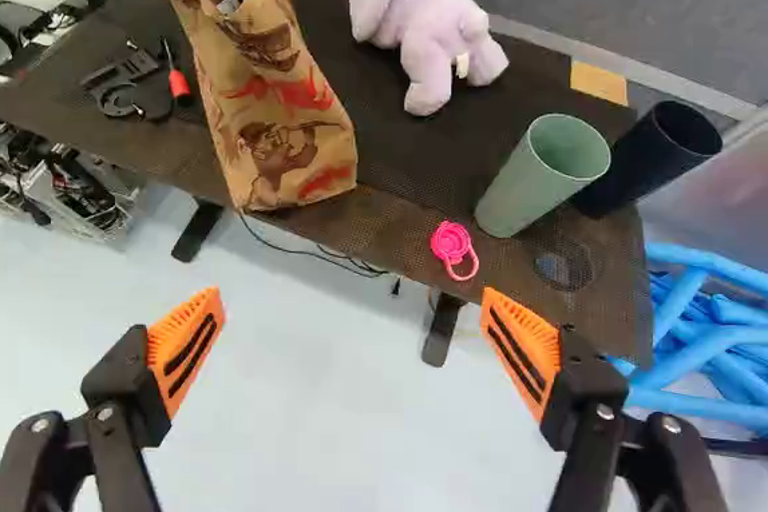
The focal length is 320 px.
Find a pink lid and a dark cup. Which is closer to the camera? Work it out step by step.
Pink lid: at (451, 243), depth ≈ 45.6 cm
Dark cup: at (648, 157), depth ≈ 40.1 cm
Comparison: 40.1 < 45.6
Closer to the camera: dark cup
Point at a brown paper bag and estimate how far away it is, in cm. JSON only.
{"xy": [280, 95], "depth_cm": 27.4}
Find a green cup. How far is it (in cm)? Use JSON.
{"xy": [543, 174], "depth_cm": 34.6}
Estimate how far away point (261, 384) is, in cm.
94.5
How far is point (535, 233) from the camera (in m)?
0.50
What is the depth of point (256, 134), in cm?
32.7
